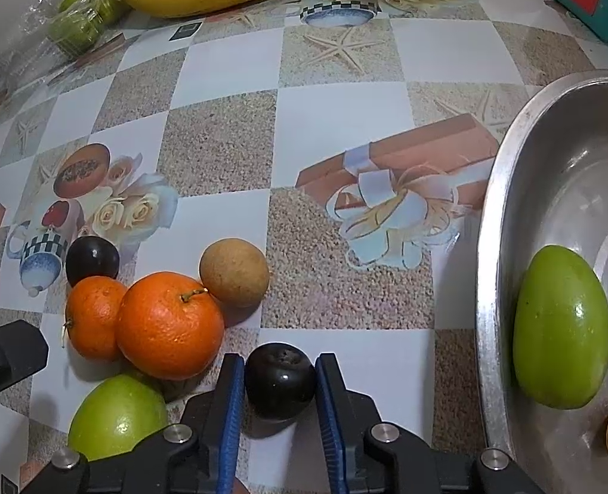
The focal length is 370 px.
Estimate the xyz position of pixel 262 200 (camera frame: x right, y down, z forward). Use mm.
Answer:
(-18, -20, 160)

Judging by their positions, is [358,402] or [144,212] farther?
[144,212]

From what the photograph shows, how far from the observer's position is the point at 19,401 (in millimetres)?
147

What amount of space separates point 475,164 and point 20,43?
1.333 ft

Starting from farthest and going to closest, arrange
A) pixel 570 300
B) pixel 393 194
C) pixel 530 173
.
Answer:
pixel 393 194
pixel 530 173
pixel 570 300

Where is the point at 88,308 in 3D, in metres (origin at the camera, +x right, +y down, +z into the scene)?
(-0.084, 0.023, 0.123)

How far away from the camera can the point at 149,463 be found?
0.062m

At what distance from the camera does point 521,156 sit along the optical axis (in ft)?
0.362

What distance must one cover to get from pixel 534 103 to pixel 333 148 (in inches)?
3.58

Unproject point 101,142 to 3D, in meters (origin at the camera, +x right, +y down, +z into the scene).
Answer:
(-0.128, -0.069, 0.203)

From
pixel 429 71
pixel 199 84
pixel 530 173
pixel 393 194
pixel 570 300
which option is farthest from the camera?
pixel 199 84

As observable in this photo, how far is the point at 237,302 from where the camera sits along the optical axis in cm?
12.9

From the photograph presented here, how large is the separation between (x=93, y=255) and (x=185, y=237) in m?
0.045

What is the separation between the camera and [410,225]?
142 millimetres

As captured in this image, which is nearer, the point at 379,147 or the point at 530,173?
the point at 530,173

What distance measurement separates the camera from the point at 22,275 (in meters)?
0.181

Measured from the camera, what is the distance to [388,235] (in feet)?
0.466

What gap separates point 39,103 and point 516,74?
0.371 m

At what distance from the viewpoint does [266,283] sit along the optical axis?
0.133 m

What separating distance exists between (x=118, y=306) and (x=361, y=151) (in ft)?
0.398

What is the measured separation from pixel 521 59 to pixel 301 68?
128mm

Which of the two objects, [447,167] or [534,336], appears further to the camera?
[447,167]

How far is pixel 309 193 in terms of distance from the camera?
0.511ft
